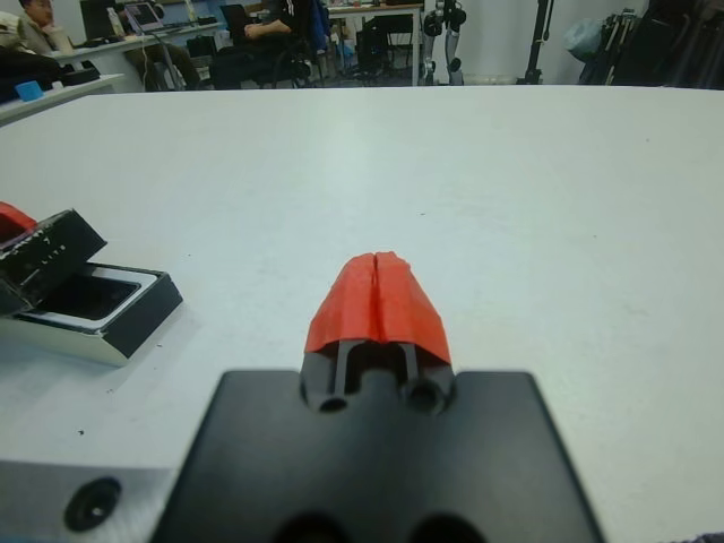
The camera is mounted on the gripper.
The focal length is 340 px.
depth at the point at x=404, y=195 (cm) = 29.4
camera depth of the point at x=239, y=63 (cm) = 204.5
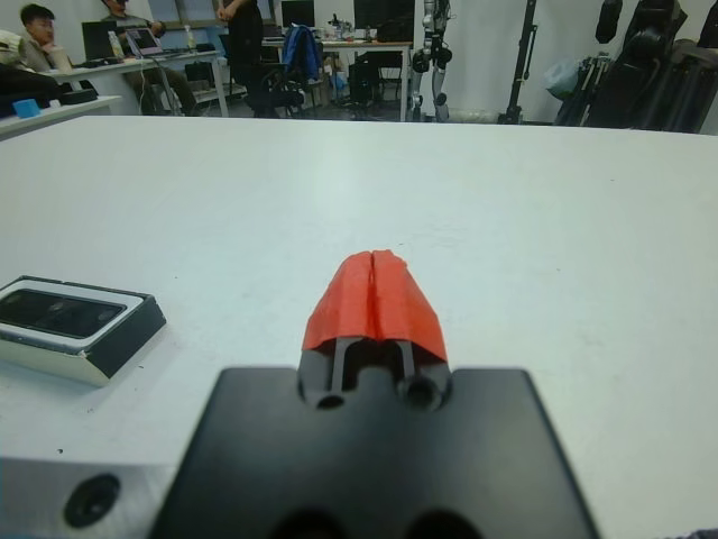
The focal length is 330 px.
depth at the point at x=172, y=275 (cm) = 24.4
camera depth of the point at x=378, y=100 (cm) = 297.9
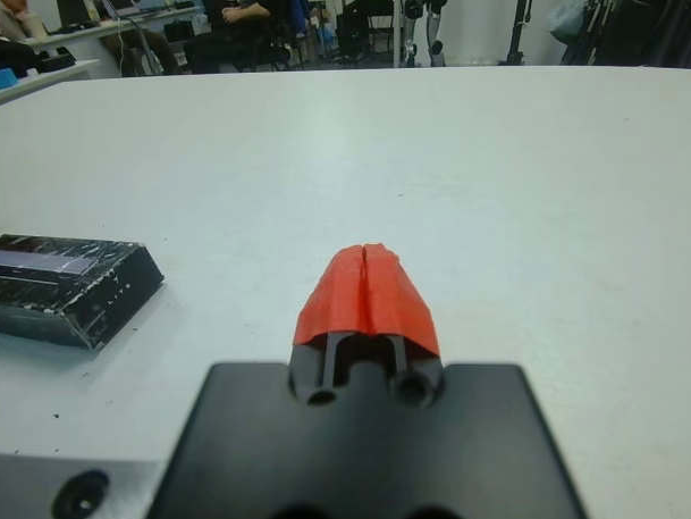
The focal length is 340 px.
depth at the point at x=576, y=140 (cm) = 33.3
camera depth of the point at x=92, y=236 (cm) = 25.3
